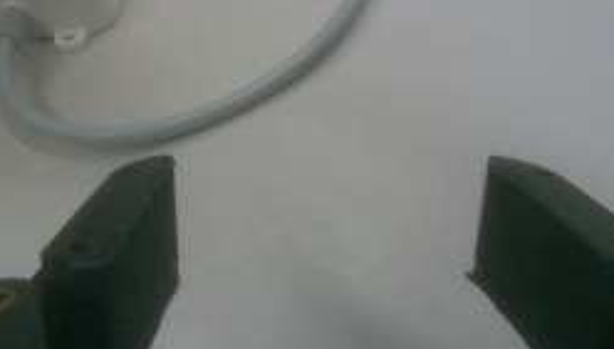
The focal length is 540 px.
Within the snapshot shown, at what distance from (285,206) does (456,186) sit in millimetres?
53

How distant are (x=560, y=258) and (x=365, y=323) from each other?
0.254 ft

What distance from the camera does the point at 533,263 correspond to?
0.279 ft

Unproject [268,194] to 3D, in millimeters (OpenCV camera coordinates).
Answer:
(-13, 6, 173)

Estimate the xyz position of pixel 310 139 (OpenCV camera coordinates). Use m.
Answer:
(0.001, -0.012, 0.184)

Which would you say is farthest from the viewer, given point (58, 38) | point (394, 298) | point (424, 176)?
point (58, 38)

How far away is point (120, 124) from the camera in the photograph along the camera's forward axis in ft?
0.634

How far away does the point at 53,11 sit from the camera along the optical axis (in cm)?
20.8

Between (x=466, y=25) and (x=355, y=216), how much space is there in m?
0.094

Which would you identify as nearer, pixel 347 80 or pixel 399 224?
pixel 399 224

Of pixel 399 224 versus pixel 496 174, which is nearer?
pixel 496 174

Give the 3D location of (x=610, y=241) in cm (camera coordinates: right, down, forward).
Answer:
(4.0, 0.9, 7.3)

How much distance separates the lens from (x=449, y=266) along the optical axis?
0.156 m

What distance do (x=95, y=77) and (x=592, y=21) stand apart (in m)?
0.192

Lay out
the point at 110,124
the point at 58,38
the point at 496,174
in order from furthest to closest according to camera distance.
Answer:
1. the point at 58,38
2. the point at 110,124
3. the point at 496,174

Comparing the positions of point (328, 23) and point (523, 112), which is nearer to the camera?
point (523, 112)

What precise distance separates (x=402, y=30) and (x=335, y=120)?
0.051 meters

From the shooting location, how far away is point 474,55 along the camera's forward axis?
0.200 m

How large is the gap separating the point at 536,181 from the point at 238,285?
93 millimetres

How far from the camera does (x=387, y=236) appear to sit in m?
0.162

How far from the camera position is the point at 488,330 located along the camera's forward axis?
0.476 ft

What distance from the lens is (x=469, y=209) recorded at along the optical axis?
165 millimetres

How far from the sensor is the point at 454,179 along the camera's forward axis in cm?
17.1
